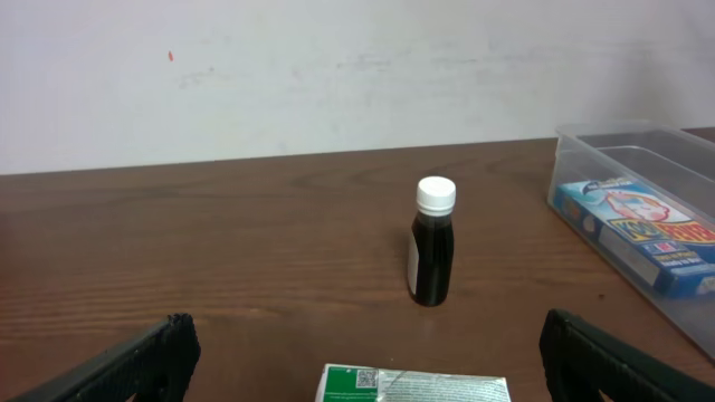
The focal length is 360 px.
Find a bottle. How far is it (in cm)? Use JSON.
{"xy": [432, 235], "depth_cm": 28.8}
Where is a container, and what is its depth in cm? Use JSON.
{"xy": [668, 171], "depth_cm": 39.9}
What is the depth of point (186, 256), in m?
0.39
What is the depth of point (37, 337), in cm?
30.2
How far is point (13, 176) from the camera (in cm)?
57.0
